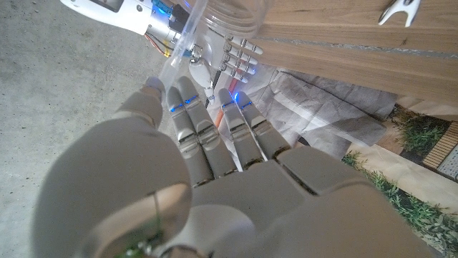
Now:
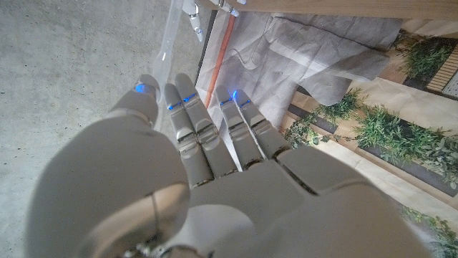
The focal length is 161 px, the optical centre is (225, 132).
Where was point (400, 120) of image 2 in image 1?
[398, 189]
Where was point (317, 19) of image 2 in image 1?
[319, 80]
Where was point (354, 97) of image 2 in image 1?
[354, 160]
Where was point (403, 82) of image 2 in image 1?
[400, 154]
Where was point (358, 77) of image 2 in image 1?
[358, 141]
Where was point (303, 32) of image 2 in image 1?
[305, 89]
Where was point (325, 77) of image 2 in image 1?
[326, 134]
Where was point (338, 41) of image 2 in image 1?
[339, 102]
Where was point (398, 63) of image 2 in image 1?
[395, 135]
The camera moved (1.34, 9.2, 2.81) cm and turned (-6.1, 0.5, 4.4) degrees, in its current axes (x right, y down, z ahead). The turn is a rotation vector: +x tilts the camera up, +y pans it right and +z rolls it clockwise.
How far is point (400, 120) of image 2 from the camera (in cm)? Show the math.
Match in image 1: (398, 189)
Lens distortion: small, but non-square pixels can throw off triangulation
Depth ≈ 43.9 cm
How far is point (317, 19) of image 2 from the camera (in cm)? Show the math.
Match in image 1: (319, 80)
Lens distortion: small, but non-square pixels can throw off triangulation
Depth ≈ 56.6 cm
